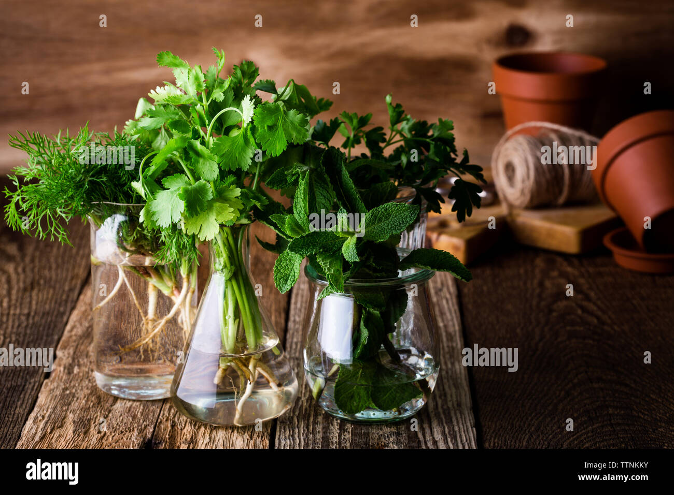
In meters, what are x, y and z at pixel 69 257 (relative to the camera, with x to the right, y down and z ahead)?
(-0.37, 0.01, 0.99)

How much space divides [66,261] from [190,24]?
594 mm

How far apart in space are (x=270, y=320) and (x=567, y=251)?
1.92ft

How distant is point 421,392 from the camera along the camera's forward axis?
0.59 m

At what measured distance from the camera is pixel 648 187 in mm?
954

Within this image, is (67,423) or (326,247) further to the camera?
(67,423)

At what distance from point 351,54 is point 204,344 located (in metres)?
0.93

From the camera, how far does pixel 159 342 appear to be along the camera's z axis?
646 millimetres

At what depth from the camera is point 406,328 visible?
23.6 inches

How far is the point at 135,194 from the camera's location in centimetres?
58

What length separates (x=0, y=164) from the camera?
4.73ft

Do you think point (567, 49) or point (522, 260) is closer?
point (522, 260)

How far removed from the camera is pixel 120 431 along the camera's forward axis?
60 centimetres

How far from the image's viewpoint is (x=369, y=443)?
58cm

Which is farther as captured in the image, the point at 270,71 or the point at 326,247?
the point at 270,71

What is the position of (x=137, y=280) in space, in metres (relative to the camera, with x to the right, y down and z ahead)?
(-0.18, 0.03, 0.63)

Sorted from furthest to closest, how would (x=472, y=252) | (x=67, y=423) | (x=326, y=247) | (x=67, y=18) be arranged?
1. (x=67, y=18)
2. (x=472, y=252)
3. (x=67, y=423)
4. (x=326, y=247)

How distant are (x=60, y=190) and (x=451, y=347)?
1.37 feet

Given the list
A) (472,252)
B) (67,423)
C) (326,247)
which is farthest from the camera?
(472,252)

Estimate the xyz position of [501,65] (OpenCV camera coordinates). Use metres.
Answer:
(0.29, -0.32, 1.26)

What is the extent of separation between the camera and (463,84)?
140cm

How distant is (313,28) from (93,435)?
986mm

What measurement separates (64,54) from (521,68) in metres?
0.86
